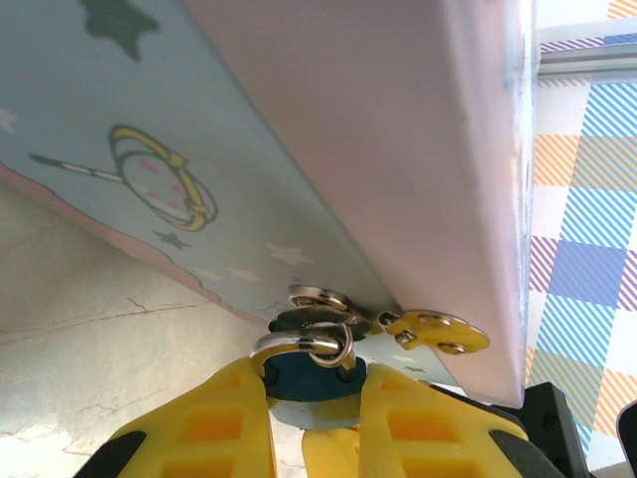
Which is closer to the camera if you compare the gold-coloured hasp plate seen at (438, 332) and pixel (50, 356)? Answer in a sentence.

In the depth comparison of the gold-coloured hasp plate seen at (438, 332) and pixel (50, 356), the closer one is the gold-coloured hasp plate seen at (438, 332).

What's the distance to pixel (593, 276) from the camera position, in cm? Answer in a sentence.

Pixel (593, 276) lies at roughly 58.4 cm from the camera.

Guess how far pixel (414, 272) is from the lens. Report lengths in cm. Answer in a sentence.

Seen from the camera, pixel (414, 272) lies at a depth of 6.0 cm.

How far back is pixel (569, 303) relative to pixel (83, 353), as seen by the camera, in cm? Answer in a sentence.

Relative to the camera, pixel (569, 303) is deeper than pixel (83, 353) by 49.2 cm.

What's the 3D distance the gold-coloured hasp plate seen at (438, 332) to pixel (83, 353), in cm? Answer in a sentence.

The straight-line distance between the gold-coloured hasp plate seen at (438, 332) and pixel (83, 353) is 8.8 cm.

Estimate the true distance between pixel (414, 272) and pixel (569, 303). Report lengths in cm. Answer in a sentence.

A straight line from pixel (414, 272) to pixel (569, 303) would be 65.8 cm long.

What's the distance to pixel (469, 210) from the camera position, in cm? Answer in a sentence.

The camera depth at pixel (469, 210) is 4.6 cm.

